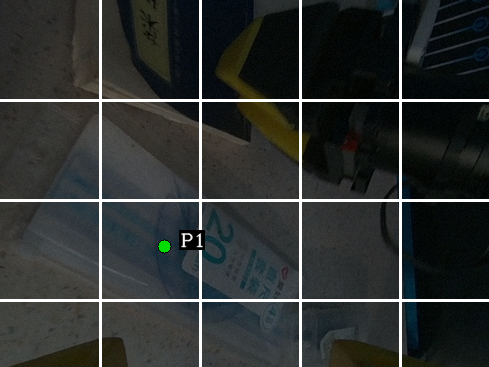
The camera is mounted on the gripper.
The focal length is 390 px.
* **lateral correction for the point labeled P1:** Left
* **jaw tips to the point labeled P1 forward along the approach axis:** 12.9 cm
